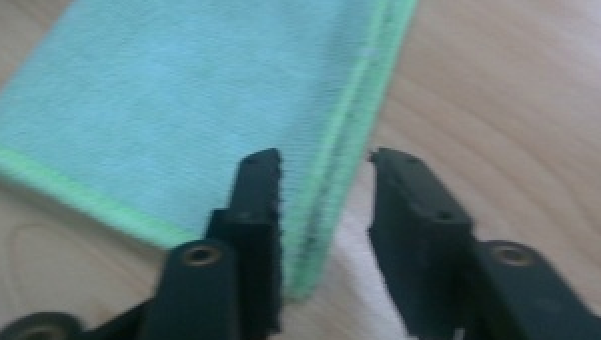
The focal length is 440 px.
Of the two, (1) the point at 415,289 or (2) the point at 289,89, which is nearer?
(1) the point at 415,289

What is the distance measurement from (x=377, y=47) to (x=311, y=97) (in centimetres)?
3.6

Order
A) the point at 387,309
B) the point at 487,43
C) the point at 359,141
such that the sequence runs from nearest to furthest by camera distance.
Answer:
the point at 387,309 → the point at 359,141 → the point at 487,43

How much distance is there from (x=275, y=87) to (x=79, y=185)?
0.254 ft

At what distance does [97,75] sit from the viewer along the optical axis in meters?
0.165

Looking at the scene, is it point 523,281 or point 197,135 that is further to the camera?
point 197,135

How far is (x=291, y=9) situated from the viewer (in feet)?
0.596

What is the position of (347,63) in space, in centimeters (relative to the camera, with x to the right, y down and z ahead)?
(1.8, -4.2, 17.1)

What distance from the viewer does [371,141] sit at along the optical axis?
0.157 meters

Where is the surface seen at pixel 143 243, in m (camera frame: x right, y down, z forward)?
(-0.050, 0.023, 0.139)

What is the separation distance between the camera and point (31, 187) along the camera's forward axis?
5.64 inches

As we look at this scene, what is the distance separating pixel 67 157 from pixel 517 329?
146 mm

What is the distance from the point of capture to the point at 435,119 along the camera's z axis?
0.161m

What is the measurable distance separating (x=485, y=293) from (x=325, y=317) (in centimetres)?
7.4

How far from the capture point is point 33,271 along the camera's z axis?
13.4 cm

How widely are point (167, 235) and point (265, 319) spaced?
67 millimetres

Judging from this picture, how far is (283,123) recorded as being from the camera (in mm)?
158

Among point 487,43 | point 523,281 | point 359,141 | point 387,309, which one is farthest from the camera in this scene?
point 487,43

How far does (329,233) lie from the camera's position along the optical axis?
13.7 cm

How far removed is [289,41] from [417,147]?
6.6cm

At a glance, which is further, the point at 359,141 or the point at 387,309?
the point at 359,141

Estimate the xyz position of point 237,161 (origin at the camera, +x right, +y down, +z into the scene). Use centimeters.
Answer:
(-2.2, -0.3, 15.1)

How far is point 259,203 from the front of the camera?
0.081 m
